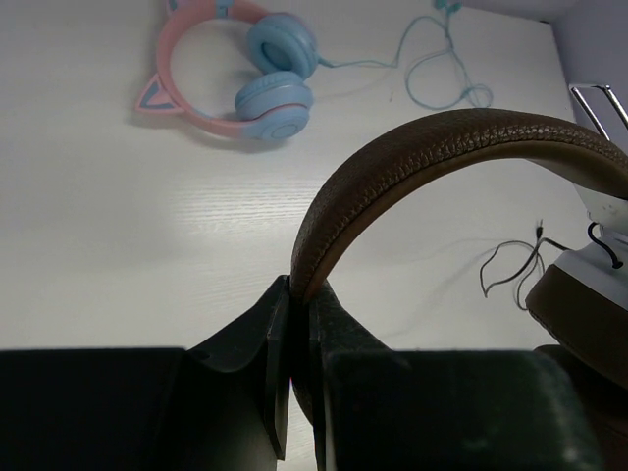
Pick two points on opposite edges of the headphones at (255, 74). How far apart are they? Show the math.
Actual size ≈ 17.5 cm
Edges: (157, 45), (310, 91)
Apparent size = √((310 − 157)² + (91 − 45)²) = 160 px
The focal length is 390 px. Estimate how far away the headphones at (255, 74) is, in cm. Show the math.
Depth = focal length × actual size / apparent size = 390 × 17.5 / 160 = 42.7 cm
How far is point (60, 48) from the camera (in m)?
0.397
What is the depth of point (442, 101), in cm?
61.6
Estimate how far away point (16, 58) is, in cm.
37.9
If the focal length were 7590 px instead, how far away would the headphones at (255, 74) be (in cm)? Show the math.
Depth = focal length × actual size / apparent size = 7590 × 17.5 / 160 = 830.2 cm
